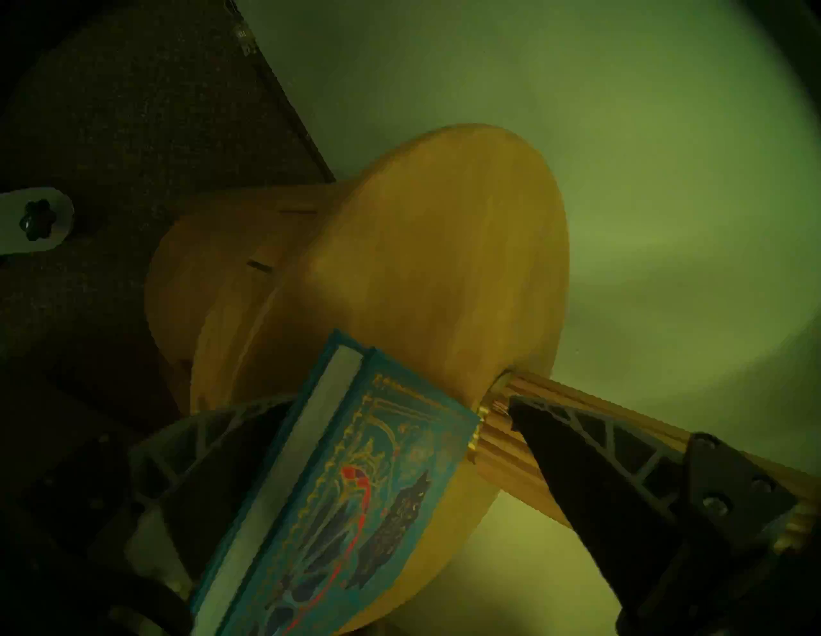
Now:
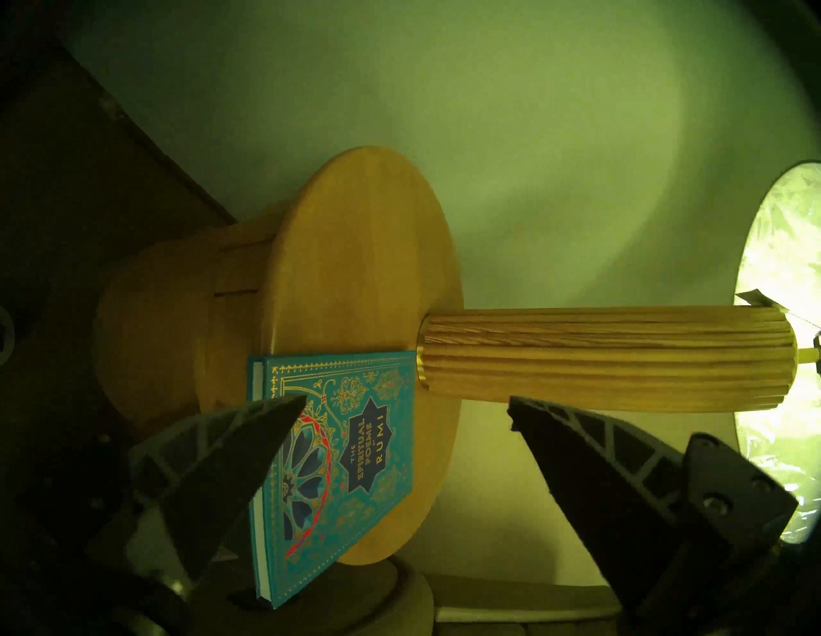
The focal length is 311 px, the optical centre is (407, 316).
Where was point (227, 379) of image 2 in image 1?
[217, 374]
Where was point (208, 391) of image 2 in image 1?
[199, 376]
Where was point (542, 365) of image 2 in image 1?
hidden
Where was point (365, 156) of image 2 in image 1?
[498, 140]
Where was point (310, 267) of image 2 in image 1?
[364, 267]
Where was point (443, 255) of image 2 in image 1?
[552, 300]
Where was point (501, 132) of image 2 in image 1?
[667, 174]
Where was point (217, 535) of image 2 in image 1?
on the gripper
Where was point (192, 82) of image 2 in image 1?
[330, 32]
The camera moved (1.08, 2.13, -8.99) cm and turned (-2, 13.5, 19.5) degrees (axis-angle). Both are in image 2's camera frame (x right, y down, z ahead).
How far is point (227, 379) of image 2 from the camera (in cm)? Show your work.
Match in image 1: (217, 374)
Lens distortion: too large to triangulate
Estimated depth ≈ 23.9 cm
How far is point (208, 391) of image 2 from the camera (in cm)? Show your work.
Match in image 1: (199, 376)
Lens distortion: too large to triangulate
Estimated depth ≈ 25.2 cm
